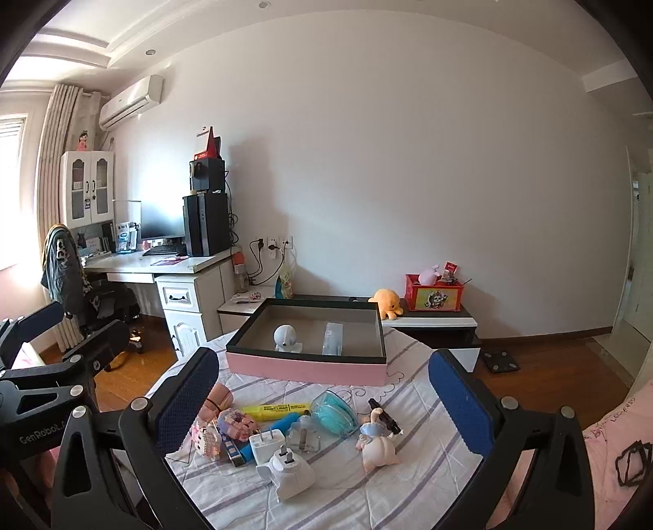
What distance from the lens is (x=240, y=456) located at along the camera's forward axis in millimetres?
235

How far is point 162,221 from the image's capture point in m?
1.51

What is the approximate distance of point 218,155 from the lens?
4.394ft

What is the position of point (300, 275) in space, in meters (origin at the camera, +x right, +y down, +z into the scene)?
(-0.142, -0.024, 1.639)

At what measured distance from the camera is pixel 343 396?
1.211 feet

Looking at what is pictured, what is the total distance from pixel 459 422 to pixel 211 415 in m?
0.33

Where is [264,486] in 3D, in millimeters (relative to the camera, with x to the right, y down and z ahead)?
(-66, 238, 210)

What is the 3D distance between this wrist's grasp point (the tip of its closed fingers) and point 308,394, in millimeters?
292

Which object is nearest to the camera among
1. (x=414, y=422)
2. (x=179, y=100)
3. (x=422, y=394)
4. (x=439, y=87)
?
(x=414, y=422)

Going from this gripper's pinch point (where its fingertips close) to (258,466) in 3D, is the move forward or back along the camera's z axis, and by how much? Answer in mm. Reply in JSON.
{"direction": "forward", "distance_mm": 90}

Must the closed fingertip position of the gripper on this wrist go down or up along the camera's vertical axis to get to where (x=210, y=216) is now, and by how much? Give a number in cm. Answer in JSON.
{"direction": "up", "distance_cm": 39.5}

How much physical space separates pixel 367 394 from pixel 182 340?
1.29m

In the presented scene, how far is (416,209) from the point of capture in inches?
56.17

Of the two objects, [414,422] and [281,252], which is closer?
[414,422]

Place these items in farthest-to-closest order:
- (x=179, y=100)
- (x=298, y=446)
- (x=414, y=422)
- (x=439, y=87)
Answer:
(x=179, y=100)
(x=439, y=87)
(x=414, y=422)
(x=298, y=446)

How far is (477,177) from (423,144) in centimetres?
41.2

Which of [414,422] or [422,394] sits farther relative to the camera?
[422,394]

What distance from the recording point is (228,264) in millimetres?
1484

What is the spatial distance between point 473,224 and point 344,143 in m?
0.97

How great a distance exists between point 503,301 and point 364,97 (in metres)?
1.71

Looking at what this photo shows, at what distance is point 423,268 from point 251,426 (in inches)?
57.61

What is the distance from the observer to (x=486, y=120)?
117.6 centimetres

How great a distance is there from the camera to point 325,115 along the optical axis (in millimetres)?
1344

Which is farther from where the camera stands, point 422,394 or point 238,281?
point 238,281

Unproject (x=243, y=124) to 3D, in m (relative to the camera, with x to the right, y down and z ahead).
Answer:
(-0.538, -1.050, 1.419)

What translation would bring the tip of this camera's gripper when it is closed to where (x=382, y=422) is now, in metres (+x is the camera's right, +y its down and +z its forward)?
(0.076, 0.148, 0.151)

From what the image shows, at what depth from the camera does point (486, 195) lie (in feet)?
4.34
